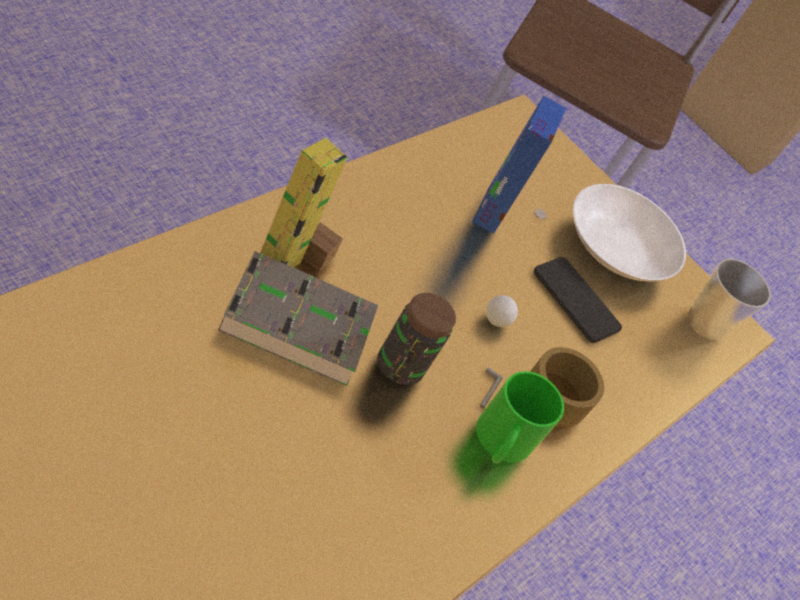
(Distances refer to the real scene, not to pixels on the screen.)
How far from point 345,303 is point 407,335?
0.114 metres

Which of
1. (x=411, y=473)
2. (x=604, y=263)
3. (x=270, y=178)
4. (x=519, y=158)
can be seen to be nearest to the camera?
(x=411, y=473)

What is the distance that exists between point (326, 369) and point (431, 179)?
1.392 feet

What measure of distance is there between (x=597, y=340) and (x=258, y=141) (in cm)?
143.5

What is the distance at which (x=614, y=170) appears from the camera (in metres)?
3.076

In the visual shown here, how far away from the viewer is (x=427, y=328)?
1276 millimetres

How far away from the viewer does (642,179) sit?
321.7 centimetres

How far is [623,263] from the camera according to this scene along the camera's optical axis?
165.5 cm

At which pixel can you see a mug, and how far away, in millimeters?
[510,427], 1300 millimeters

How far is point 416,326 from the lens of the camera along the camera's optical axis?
1.281 metres

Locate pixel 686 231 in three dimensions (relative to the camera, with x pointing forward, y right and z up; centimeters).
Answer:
(313.6, 82.3, 19.7)

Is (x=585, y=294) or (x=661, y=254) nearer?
(x=585, y=294)

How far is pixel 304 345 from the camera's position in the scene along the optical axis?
1305mm

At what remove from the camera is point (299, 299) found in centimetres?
134.6

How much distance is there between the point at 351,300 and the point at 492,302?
0.204 metres

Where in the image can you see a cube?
[322, 247]

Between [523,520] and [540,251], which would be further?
[540,251]

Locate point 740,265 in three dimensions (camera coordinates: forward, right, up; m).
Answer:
(1.604, 0.500, 0.051)

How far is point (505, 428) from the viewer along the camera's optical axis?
1.306 meters
